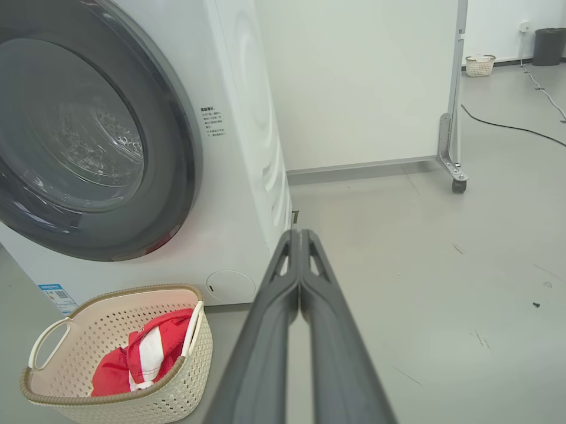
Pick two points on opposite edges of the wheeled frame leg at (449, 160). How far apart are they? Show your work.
True size ≈ 25.8 cm
Edge pixels: (439, 122), (458, 193)
Size in pixels = √((458 − 439)² + (193 − 122)²) = 73 px
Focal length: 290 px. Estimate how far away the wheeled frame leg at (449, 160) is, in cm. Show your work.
Depth = focal length × true size ÷ size in pixels = 290 × 25.8 ÷ 73 = 102.5 cm
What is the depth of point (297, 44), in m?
0.873
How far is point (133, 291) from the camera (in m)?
0.604
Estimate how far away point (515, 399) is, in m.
0.449
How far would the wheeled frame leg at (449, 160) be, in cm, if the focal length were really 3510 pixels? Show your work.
Depth = focal length × true size ÷ size in pixels = 3510 × 25.8 ÷ 73 = 1240.5 cm
